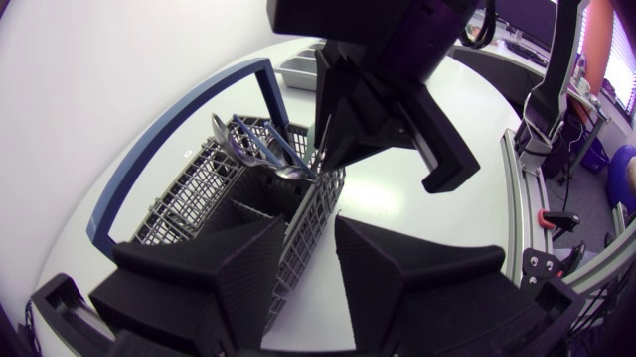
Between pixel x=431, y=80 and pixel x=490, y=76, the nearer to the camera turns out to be pixel x=431, y=80.
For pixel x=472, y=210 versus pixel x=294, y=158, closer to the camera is pixel x=294, y=158.
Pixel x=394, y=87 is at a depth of 10 cm.
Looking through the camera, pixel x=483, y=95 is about 48 cm away.
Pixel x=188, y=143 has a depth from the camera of 46 cm.
